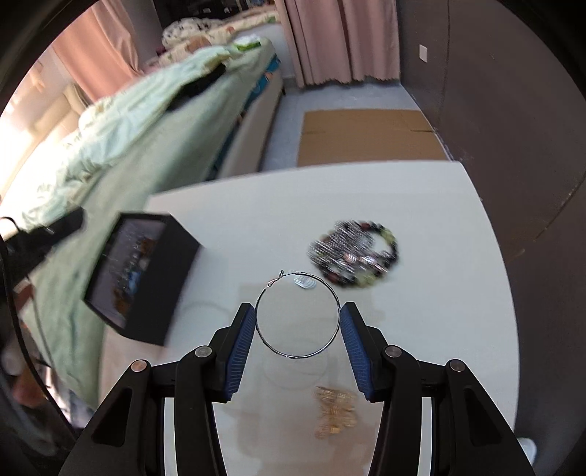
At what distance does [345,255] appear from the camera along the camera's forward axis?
182mm

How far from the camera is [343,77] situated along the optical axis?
44.22 inches

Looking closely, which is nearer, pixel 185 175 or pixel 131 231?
pixel 131 231

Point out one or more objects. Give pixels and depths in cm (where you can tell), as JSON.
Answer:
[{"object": "small silver ring", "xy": [305, 282]}, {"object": "gold butterfly brooch", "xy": [335, 406], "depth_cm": 13.2}, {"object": "white table", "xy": [421, 205], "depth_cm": 19.2}, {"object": "large silver hoop earring", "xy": [297, 315]}, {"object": "black box", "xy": [147, 271], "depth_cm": 16.0}]

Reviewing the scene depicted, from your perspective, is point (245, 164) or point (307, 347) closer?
point (307, 347)

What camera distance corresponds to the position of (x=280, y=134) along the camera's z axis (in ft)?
3.439

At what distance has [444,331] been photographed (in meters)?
0.139

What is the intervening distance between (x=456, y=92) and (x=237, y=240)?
0.966 m

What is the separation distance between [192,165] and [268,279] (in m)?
0.361

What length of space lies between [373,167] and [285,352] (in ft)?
0.677

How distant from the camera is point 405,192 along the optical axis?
0.203 m

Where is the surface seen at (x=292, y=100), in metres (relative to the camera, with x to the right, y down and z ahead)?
(-0.024, -0.983, 1.228)

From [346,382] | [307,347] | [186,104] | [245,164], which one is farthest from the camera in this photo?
[245,164]

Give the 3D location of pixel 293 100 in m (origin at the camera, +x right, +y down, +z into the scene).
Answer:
(-0.017, -0.981, 1.226)

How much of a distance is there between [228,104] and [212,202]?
492 mm

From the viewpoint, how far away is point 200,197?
268 millimetres

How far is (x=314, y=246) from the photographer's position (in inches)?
7.77

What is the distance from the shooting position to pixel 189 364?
64 mm
